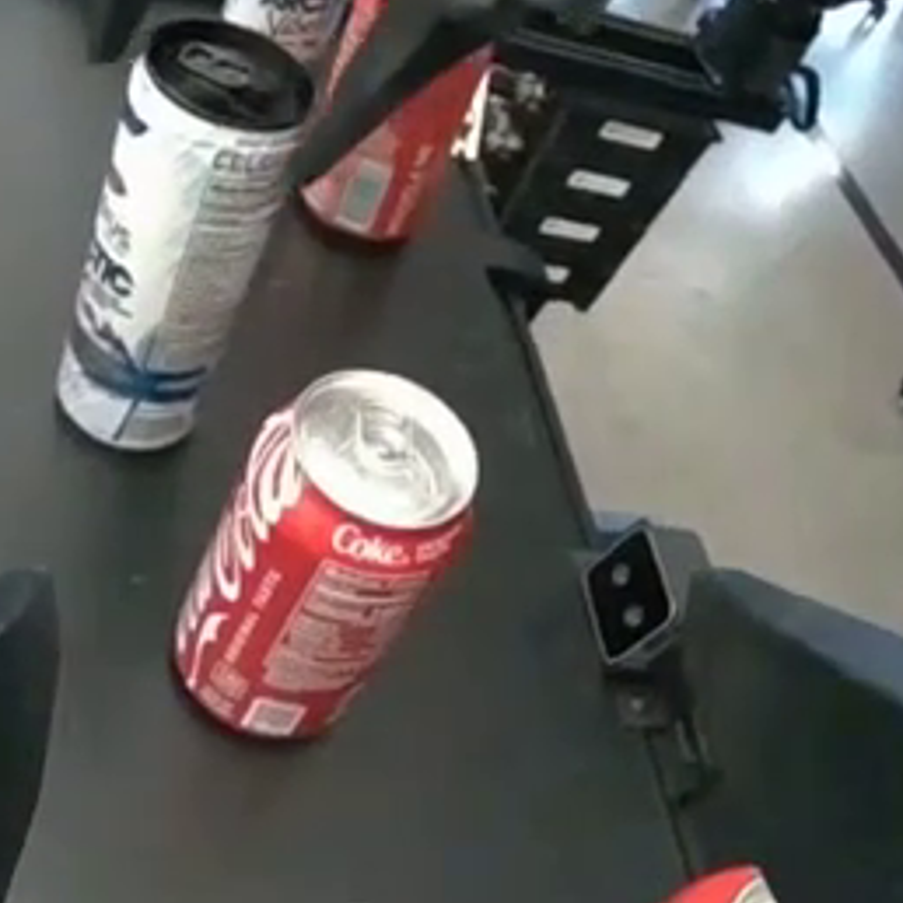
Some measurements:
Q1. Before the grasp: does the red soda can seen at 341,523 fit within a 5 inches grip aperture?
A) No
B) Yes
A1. B) Yes

